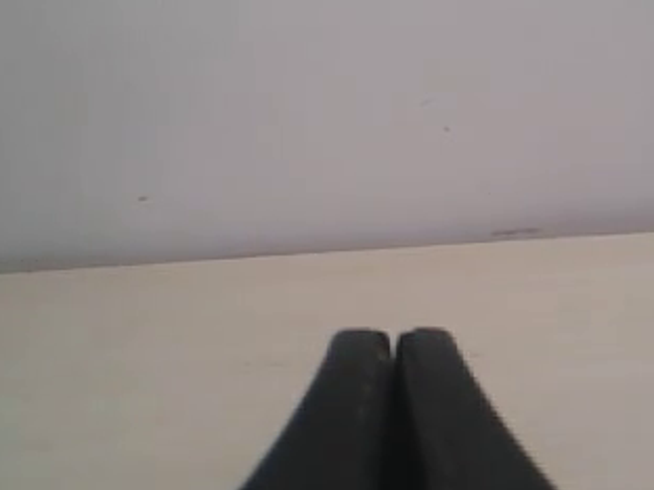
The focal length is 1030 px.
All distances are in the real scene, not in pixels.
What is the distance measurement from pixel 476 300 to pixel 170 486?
22.7 cm

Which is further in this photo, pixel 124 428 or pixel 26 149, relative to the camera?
pixel 26 149

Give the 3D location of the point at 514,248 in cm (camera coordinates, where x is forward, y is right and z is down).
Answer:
(70.0, 12.7, 0.2)

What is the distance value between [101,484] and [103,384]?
8.6cm

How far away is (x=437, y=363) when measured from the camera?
0.11 meters

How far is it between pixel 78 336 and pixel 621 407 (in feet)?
1.02

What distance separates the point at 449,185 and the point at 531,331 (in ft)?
0.53

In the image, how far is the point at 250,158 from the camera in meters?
0.71

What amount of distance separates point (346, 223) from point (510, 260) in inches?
4.83

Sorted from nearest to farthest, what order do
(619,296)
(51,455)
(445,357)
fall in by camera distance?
1. (445,357)
2. (51,455)
3. (619,296)

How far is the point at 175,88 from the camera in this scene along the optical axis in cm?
68.6

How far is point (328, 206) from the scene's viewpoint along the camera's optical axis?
28.78 inches

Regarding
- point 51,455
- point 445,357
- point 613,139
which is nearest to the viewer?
point 445,357

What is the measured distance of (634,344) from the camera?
582mm

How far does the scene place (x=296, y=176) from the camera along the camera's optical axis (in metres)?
0.72

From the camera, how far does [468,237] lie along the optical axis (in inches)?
29.42

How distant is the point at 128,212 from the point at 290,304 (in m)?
0.15

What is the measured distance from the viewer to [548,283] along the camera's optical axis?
2.146 ft

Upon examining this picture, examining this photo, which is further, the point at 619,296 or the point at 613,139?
the point at 613,139

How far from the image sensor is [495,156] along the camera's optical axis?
0.72 meters

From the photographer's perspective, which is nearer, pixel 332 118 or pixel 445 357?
pixel 445 357

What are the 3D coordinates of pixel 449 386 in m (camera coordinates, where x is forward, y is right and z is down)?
(0.102, 0.012, 0.014)

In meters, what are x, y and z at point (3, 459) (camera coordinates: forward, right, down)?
(0.523, -0.153, 0.100)
